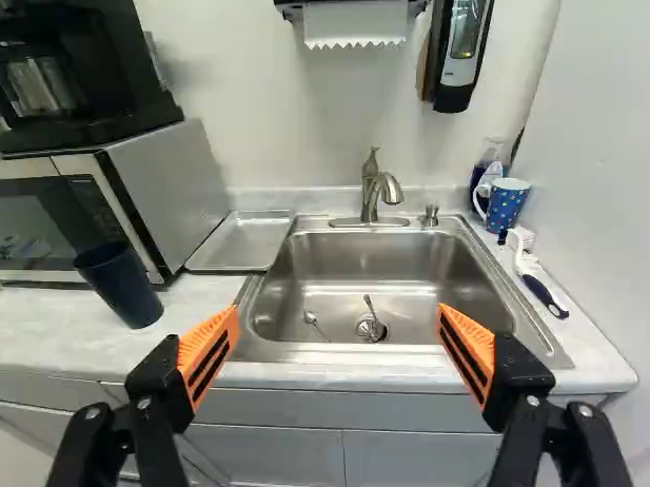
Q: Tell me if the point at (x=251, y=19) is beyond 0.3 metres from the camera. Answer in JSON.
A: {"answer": true}
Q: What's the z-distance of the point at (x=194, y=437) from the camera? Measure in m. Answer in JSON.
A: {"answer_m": 0.599}
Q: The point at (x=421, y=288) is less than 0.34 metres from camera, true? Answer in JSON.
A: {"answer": false}
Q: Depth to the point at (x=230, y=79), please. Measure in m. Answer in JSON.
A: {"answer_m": 0.731}
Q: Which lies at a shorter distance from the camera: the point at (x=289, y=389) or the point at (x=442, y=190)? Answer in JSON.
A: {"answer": "point at (x=289, y=389)"}
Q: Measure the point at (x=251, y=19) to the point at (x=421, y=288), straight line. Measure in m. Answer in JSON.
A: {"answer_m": 0.886}
